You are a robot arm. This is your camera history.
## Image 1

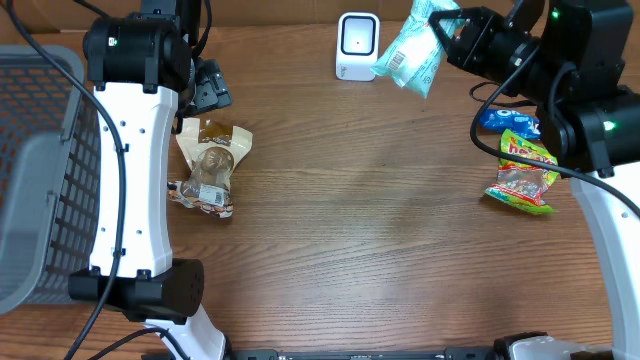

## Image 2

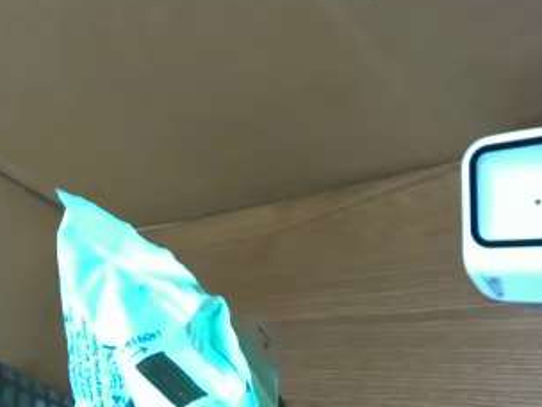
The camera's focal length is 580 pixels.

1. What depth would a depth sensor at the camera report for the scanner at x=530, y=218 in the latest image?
466 millimeters.
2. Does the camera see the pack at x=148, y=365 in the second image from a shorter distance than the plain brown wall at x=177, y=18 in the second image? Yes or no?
Yes.
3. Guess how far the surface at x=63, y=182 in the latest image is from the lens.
895 millimeters.
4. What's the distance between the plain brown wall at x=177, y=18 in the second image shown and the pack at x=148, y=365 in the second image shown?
494 millimeters.
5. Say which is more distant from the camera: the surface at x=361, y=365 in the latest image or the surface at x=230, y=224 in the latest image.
The surface at x=230, y=224 in the latest image.
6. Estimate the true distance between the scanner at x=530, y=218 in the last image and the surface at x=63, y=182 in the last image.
683 millimeters.
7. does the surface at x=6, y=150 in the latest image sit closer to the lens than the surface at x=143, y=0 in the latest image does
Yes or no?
No.
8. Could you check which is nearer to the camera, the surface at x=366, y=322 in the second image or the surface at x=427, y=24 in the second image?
The surface at x=427, y=24 in the second image.
